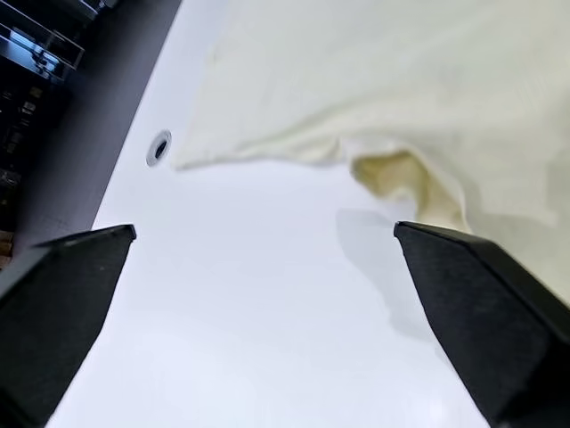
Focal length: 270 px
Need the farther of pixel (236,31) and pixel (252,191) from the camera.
pixel (236,31)
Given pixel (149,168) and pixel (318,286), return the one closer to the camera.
pixel (318,286)
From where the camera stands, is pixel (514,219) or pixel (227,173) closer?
pixel (514,219)
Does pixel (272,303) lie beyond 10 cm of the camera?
yes
